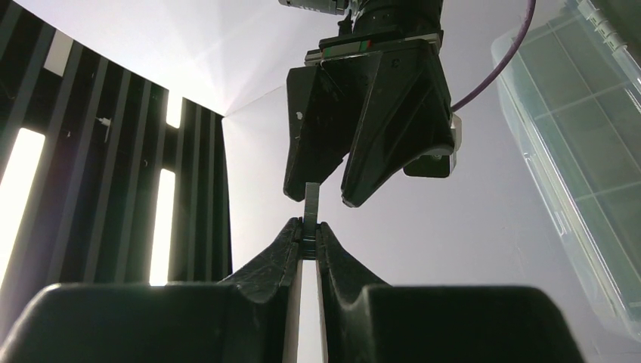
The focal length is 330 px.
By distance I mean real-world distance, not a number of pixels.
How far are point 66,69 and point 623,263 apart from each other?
341.8cm

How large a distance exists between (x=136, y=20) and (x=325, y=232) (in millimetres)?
856

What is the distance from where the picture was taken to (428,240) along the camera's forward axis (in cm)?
63.5

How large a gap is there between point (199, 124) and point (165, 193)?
97.4 centimetres

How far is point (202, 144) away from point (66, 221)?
1.584 meters

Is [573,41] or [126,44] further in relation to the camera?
[126,44]

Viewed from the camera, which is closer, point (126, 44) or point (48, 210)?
point (126, 44)

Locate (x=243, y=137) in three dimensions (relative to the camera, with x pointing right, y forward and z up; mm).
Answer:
(-227, 1040, 150)

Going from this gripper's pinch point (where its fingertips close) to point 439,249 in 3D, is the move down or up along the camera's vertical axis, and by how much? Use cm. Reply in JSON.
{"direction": "down", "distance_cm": 10.5}

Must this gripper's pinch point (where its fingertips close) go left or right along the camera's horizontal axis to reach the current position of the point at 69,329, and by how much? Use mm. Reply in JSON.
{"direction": "left", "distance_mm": 21}

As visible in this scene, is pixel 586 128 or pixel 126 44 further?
pixel 126 44

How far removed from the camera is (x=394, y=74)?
0.520 feet

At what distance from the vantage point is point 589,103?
14.68 inches

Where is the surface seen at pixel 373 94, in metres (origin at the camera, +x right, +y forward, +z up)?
(0.029, 0.160, 0.044)

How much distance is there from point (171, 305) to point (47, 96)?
3274 millimetres

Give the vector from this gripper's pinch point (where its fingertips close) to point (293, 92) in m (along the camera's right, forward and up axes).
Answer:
(-0.010, 0.039, 0.071)

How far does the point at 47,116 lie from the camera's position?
244.5 cm

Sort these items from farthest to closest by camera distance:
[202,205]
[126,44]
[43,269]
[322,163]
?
[202,205], [43,269], [126,44], [322,163]

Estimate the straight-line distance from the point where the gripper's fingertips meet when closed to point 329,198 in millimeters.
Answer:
652

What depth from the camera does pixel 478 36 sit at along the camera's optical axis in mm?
709

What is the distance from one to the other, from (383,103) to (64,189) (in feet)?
9.458

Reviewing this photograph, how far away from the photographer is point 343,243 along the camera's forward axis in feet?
2.431

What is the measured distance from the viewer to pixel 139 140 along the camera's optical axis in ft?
9.696

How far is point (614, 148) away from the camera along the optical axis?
347 millimetres

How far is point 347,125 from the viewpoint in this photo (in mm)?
206

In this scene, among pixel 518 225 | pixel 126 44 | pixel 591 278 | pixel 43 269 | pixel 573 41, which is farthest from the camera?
pixel 43 269

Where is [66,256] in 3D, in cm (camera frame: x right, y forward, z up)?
(-173.2, 225.1, -50.3)
